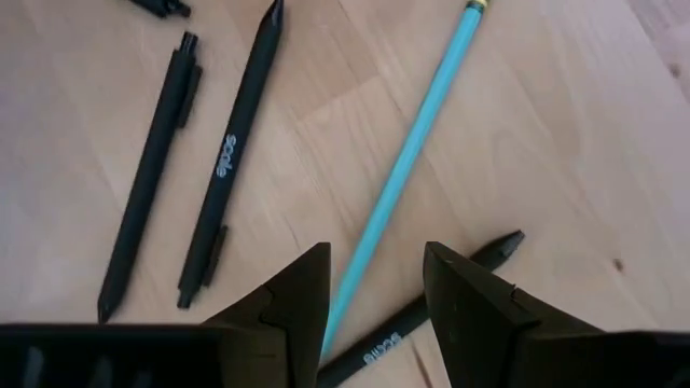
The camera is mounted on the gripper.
To guide a person at the camera from the light blue pencil near (x=451, y=60) to the black pen near (x=209, y=232), do I say go right or left? -> Left.
If you packed items into a bag while scanning the picture left to right, would the light blue pencil near (x=451, y=60) go in after the black pen near (x=209, y=232)? -> Yes.
